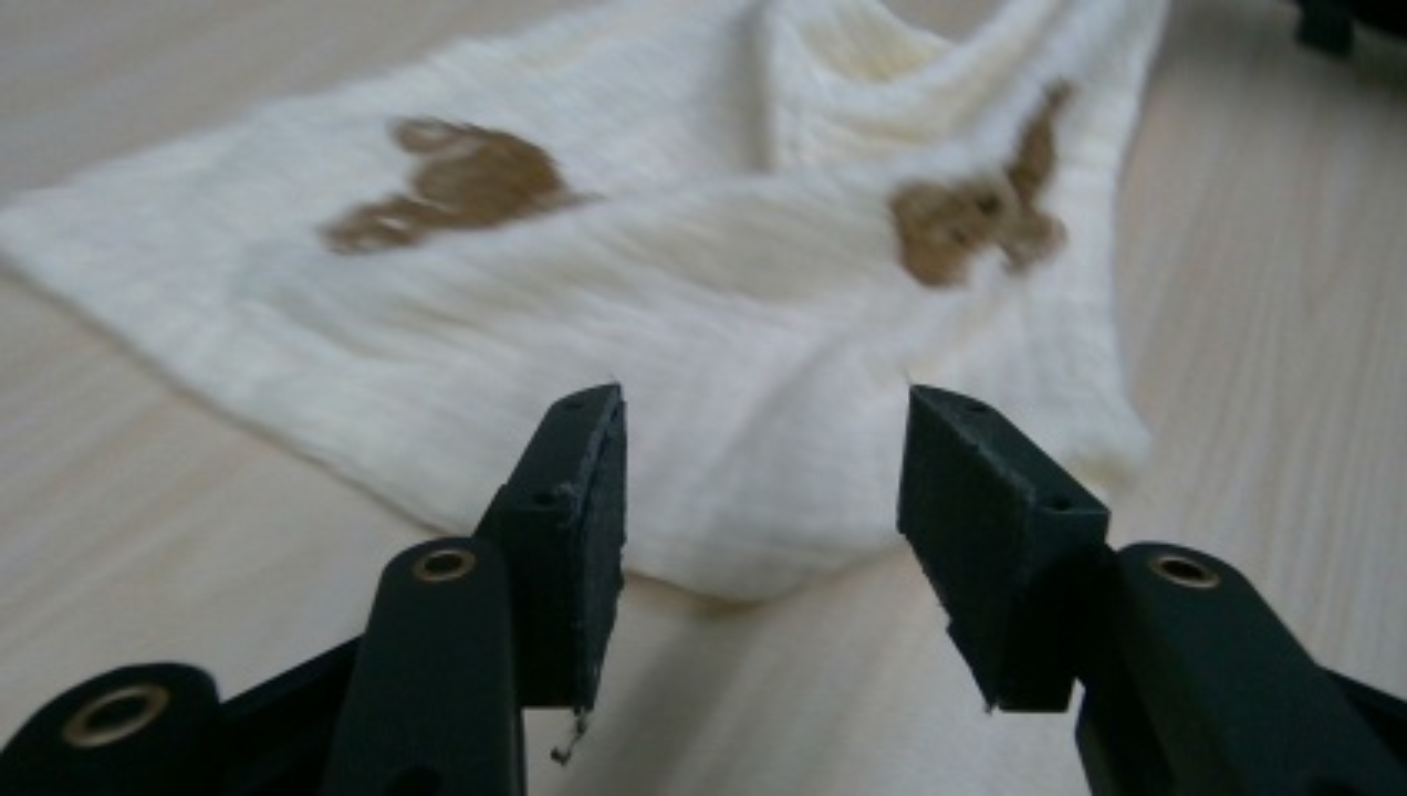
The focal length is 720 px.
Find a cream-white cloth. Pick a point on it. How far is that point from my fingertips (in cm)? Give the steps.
Where the fingertips would meet: pixel (769, 439), depth ≈ 11.2 cm
Cream-white cloth: pixel (744, 117), depth ≈ 23.2 cm
Ahead = object depth − fingertip depth = 23.2 − 11.2 = 12.0 cm
Right of the fingertips ≈ 0.4 cm
Down from the fingertips ≈ -9.7 cm
Distance = √(ahead² + right² + down²) = √(12.0² + 0.4² + (-9.7)²) = 15.4 cm
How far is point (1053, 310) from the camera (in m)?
0.199
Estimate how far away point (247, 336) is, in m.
0.167
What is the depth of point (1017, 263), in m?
0.208
